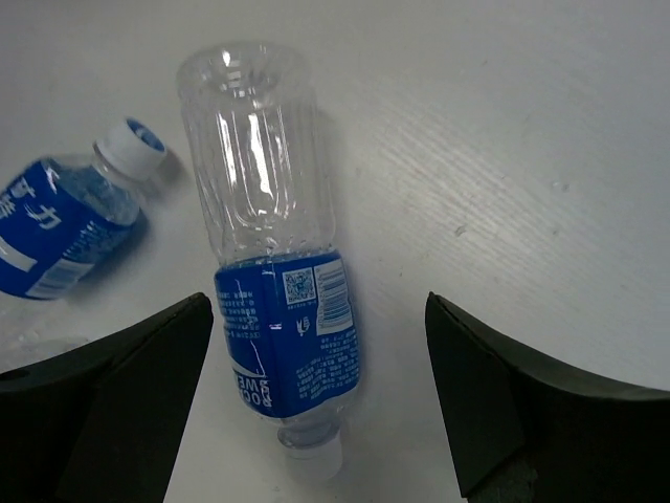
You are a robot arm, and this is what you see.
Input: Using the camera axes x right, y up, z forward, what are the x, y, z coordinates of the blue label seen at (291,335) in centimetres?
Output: (-1.9, -3.3, 17.4)
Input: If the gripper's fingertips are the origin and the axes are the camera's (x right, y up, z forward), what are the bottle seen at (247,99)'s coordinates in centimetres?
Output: (-4.7, 11.3, 9.9)
